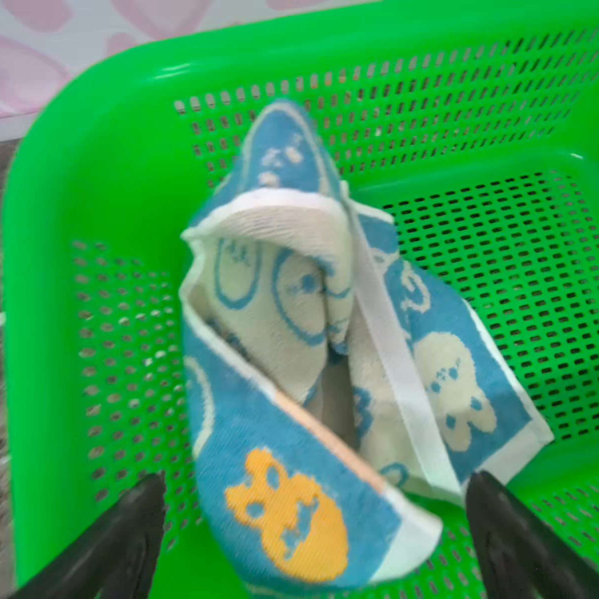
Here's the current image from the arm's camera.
I'm trying to aim at the green basket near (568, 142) — tell me the sideways and up/down shift. (Unit: millimetres) No need to be exact.
=> right 183mm, up 74mm
The blue towel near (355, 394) right of the gripper? Return a boolean.
=> true
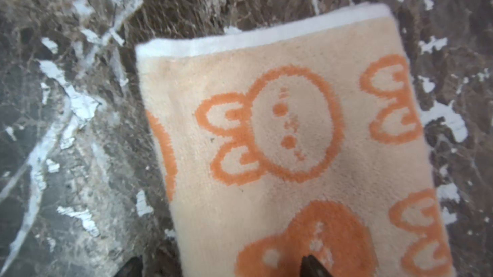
I'm trying to aim at the orange towel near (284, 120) — tell me the sideways and up/down shift. (Unit: millimetres) No need to be exact.
=> right 30mm, up 48mm
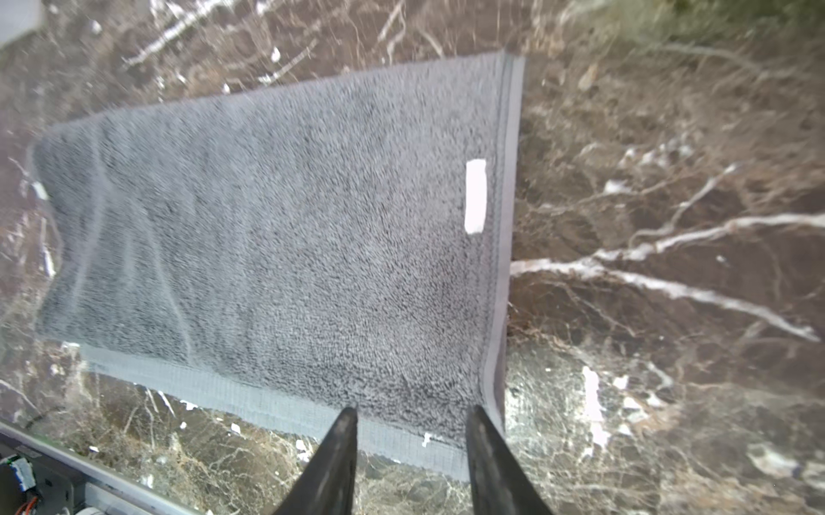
I'm trying to aim at the white label near (477, 167) — tell me the sideways and up/down shift. (Unit: millimetres) No need to be exact.
=> right 40mm, up 57mm
